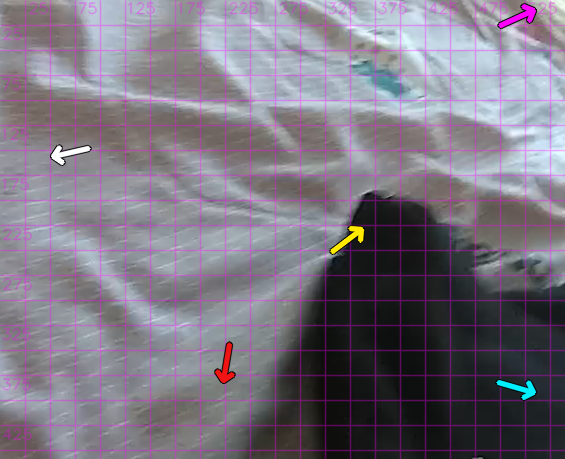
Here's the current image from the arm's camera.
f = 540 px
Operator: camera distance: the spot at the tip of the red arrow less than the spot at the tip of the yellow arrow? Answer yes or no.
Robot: Yes.
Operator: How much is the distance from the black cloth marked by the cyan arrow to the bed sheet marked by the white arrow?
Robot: About 18.8 centimeters apart.
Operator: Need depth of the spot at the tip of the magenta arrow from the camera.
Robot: 50.9 centimeters, roughly.
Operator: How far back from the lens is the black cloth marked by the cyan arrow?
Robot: About 17.2 centimeters from the camera.
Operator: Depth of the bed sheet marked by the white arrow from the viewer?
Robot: Approximately 17.3 centimeters.
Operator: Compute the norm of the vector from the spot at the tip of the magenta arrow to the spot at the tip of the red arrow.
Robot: Looks like 54.6 centimeters.
